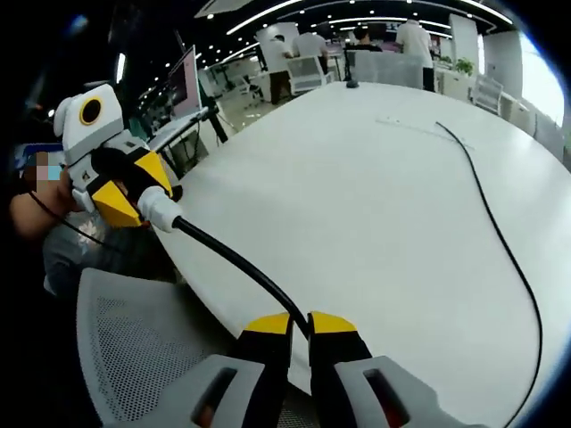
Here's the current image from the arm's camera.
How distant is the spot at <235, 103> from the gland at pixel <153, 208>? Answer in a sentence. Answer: The distance from the gland at pixel <153, 208> to the spot at <235, 103> is 513.9 cm.
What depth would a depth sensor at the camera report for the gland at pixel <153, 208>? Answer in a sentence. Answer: The gland at pixel <153, 208> appears at a camera distance of 9.2 cm.
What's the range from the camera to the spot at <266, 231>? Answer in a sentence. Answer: Judging by eye, the spot at <266, 231> is 28.4 cm from the camera.
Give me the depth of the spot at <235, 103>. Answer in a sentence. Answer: The distance from the camera to the spot at <235, 103> is 401.3 cm.
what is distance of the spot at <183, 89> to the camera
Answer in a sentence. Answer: The spot at <183, 89> lies at roughly 46.5 cm from the camera.
